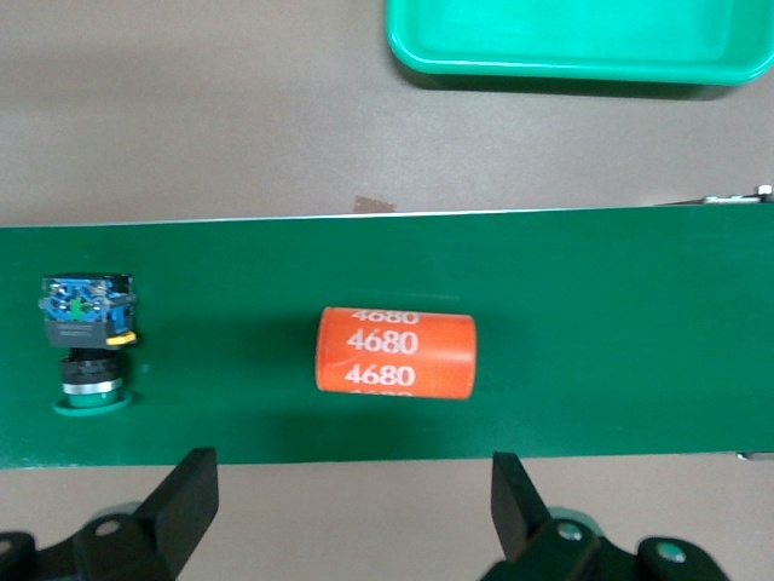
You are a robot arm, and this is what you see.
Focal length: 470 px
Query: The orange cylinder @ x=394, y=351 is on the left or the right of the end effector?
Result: Right
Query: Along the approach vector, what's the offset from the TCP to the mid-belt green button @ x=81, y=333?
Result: 0.099 m
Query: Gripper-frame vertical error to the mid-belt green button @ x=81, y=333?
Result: Up 0.026 m
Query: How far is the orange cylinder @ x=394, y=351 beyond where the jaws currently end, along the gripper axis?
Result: 0.065 m
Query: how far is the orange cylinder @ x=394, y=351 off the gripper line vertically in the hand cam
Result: Up 0.024 m
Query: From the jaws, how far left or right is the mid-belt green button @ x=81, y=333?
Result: Left 0.159 m
